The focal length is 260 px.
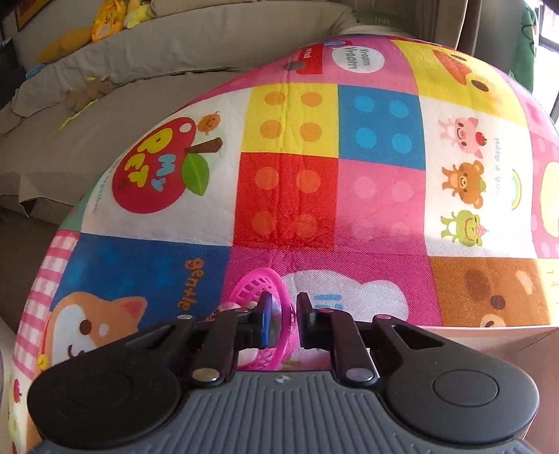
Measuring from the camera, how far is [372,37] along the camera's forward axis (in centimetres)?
32.1

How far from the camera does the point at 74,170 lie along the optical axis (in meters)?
0.52

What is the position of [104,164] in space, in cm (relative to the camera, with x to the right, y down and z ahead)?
(-43.7, -17.7, 51.5)

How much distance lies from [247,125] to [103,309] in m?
0.24

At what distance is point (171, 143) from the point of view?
266 millimetres

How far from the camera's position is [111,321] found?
0.20 meters

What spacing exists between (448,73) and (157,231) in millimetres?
422

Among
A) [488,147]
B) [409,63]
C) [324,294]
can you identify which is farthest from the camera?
[409,63]

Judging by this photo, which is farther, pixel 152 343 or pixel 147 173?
pixel 147 173

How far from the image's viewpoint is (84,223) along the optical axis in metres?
0.25

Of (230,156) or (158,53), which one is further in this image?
(158,53)

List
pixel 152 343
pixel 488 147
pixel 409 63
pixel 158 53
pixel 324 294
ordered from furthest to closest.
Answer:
pixel 158 53, pixel 409 63, pixel 488 147, pixel 324 294, pixel 152 343

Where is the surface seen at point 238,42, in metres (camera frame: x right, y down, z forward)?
(-0.160, -0.697, 0.736)

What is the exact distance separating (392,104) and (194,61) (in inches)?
35.21

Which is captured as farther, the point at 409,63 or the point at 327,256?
the point at 409,63

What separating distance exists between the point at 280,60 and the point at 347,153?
18.3 cm

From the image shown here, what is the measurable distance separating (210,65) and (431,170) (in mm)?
916

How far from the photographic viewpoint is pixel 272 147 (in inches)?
9.93

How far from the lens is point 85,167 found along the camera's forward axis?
52.0 cm

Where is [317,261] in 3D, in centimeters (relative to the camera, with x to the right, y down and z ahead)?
(3.2, 2.3, 23.8)

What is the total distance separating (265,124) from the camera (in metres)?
0.26

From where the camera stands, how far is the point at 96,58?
0.80 meters

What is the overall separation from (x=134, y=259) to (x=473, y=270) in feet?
1.19
